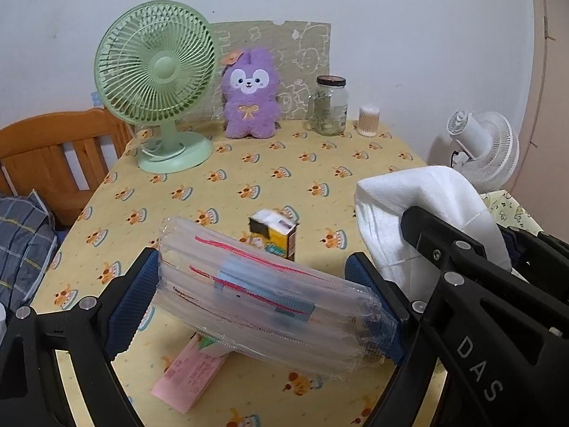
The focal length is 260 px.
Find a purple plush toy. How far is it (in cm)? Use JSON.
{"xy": [250, 82], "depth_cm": 55.5}
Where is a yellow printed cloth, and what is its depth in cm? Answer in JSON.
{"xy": [301, 173], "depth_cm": 46.2}
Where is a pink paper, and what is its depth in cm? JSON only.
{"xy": [188, 375], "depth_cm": 17.5}
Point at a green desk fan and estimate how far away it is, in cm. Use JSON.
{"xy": [157, 57], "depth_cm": 33.6}
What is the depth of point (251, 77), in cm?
55.6
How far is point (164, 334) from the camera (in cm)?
21.8
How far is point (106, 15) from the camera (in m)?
0.490
